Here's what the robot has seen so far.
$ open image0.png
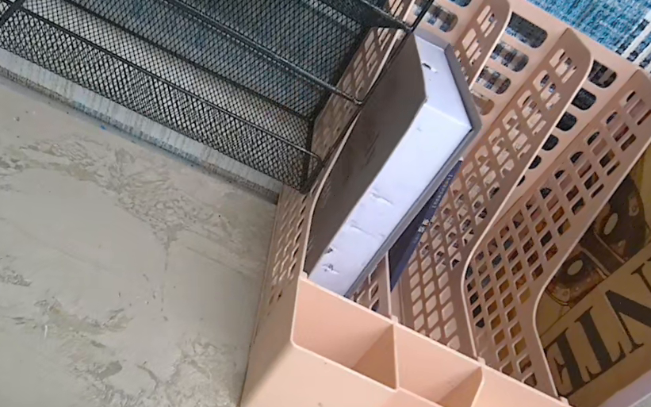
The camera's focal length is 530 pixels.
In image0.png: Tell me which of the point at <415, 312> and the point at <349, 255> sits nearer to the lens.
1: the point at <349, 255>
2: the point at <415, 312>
1
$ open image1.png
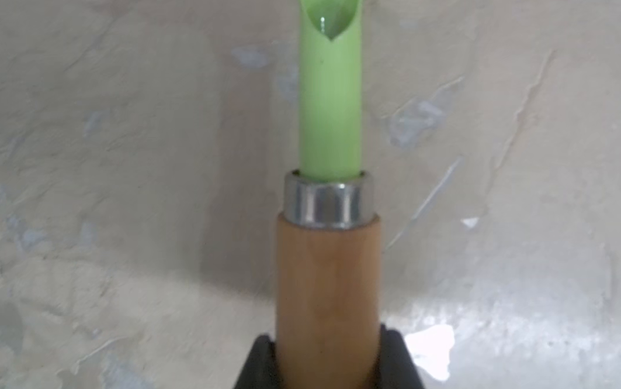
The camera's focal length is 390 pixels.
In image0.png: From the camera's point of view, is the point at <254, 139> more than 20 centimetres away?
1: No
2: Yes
2
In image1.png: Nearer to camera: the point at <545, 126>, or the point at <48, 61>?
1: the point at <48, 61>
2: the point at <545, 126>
2
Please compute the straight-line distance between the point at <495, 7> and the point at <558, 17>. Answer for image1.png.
1.8 centimetres.
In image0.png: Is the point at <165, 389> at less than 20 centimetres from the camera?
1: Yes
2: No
2
